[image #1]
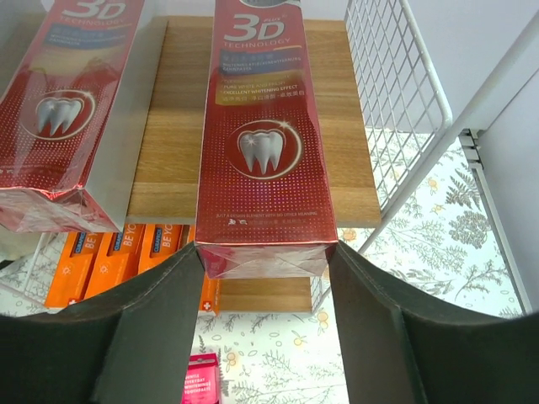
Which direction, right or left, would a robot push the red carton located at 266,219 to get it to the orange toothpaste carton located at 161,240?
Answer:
left
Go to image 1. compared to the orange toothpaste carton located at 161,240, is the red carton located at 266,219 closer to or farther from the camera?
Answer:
closer
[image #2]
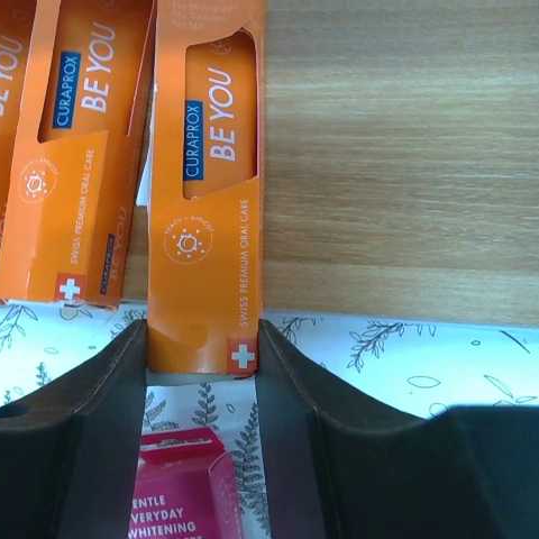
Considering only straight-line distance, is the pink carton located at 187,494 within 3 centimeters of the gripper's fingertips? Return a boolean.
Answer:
false
